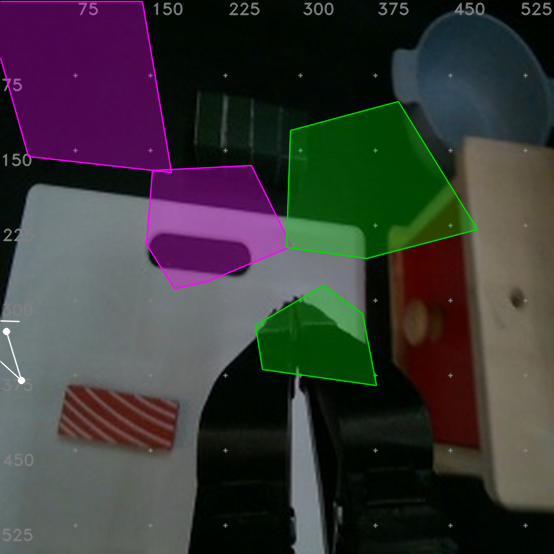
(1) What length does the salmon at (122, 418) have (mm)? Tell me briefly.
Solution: Roughly 72 mm at its longest.
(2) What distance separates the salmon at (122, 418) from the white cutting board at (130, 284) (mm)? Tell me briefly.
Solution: Straight line: 71 mm.
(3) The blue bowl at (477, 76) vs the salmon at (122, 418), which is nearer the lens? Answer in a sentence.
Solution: The salmon is in front.
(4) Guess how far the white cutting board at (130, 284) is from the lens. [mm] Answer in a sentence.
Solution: Its depth is about 248 mm.
